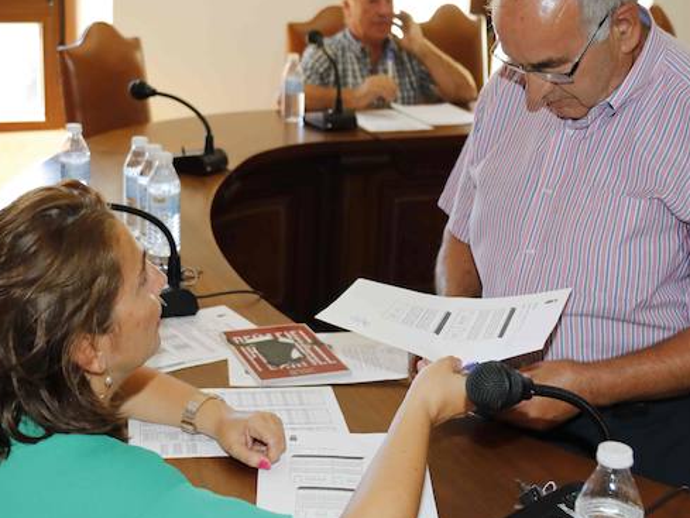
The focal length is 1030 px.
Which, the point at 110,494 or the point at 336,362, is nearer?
the point at 110,494

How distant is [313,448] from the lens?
4.79 feet

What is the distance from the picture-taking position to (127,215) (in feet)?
8.09

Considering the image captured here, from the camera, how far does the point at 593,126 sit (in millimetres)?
1740

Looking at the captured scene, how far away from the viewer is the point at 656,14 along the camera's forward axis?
15.6 feet

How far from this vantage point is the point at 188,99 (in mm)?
4787

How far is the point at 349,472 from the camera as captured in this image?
4.58 ft

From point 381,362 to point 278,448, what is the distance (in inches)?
15.7

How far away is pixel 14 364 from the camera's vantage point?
40.6 inches

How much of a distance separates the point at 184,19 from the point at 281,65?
543 mm

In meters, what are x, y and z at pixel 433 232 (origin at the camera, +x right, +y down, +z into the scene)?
(0.33, -0.10, 3.90)

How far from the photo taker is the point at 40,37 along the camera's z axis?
4.90m

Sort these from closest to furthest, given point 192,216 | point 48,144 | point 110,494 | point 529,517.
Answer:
1. point 110,494
2. point 529,517
3. point 192,216
4. point 48,144

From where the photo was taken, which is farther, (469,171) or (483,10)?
(483,10)

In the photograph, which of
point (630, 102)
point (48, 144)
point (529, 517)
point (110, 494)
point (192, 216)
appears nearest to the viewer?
point (110, 494)

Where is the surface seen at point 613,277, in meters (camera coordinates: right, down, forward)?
(0.44, 0.03, 1.72)

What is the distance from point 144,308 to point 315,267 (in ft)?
8.53

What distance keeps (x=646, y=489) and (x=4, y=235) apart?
886 millimetres

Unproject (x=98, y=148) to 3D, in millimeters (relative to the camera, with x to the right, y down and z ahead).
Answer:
(-775, -345, 3166)

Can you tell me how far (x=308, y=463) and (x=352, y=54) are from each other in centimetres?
282

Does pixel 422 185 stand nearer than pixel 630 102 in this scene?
No

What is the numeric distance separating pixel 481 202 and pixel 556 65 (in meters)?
0.38

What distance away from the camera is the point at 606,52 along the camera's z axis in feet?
5.39
